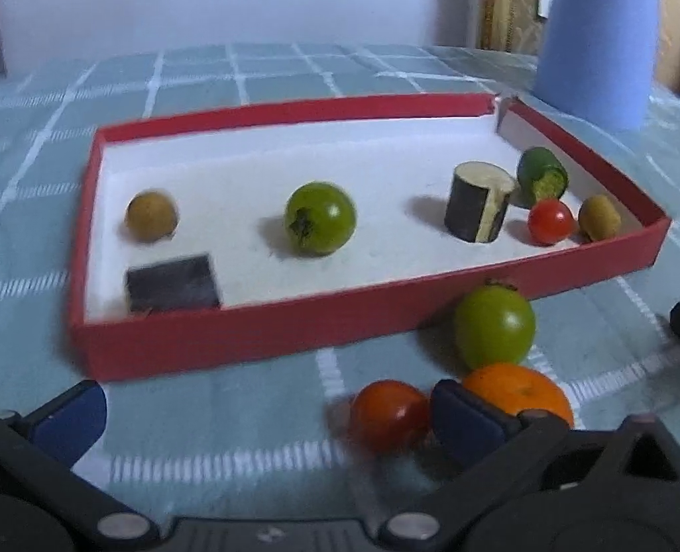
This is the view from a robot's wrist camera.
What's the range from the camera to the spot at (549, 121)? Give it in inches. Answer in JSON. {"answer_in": 13.4}
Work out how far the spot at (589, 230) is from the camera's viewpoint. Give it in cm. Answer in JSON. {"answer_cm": 26.5}
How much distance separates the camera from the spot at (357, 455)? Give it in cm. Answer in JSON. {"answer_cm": 15.8}
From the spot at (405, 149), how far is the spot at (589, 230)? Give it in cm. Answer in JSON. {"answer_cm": 14.2}
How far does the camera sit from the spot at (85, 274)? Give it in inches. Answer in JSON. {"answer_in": 7.1}
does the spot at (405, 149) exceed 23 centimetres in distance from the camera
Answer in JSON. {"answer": true}
